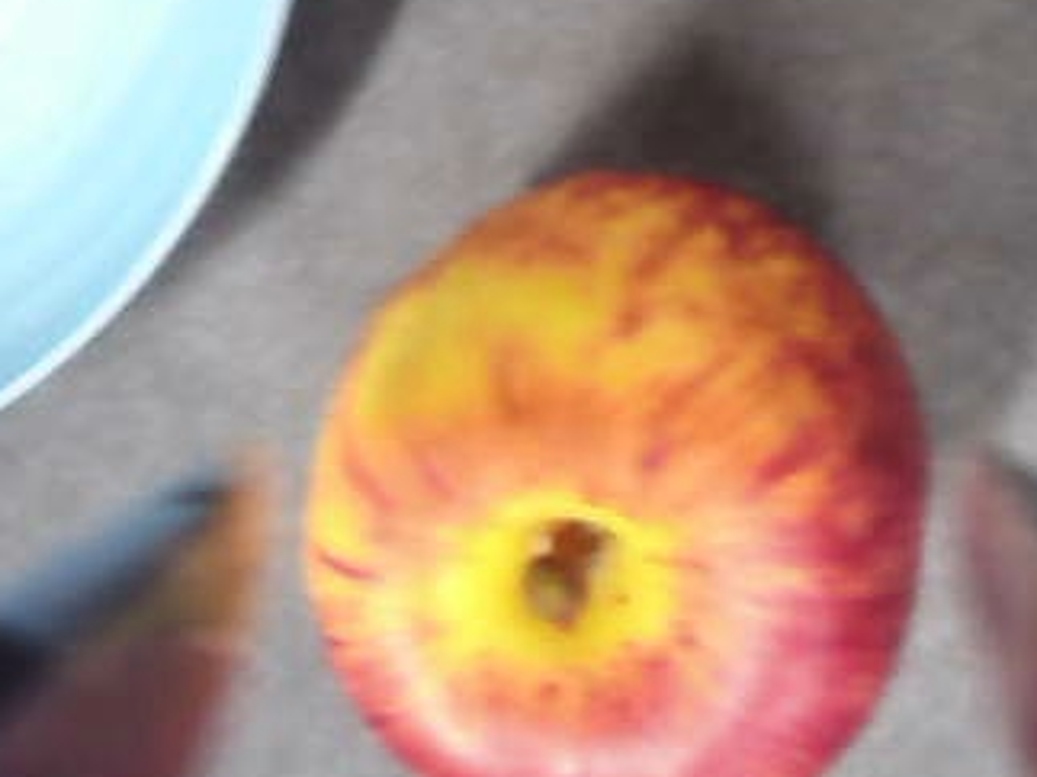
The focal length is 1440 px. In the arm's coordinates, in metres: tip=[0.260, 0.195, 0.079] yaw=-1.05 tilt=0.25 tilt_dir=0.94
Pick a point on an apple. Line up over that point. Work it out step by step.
Apple: at (621, 508)
Going straight down, the gripper lands at: (614, 483)
Error right in the picture ≈ 0.001 m
Error up in the picture ≈ -0.003 m
Picture right, in the arm's axes = (cos(yaw), sin(yaw)) = (cos(-1.05), sin(-1.05)) = (0.498, -0.867)
Picture up, in the arm's axes = (-sin(yaw), cos(yaw)) = (0.867, 0.498)
Move = error right × picture right + error up × picture up = 0.001 × (0.498, -0.867) + (-0.003) × (0.867, 0.498) = (-0.002, -0.002) m
New position = tip + move = (0.260, 0.195) + (-0.002, -0.002) = (0.258, 0.193) m
Distance to move = √((-0.002)² + (-0.002)²) = 0.003 m
Lined up to begin with (within 0.02 m)? 0.003 < 0.02, so yes
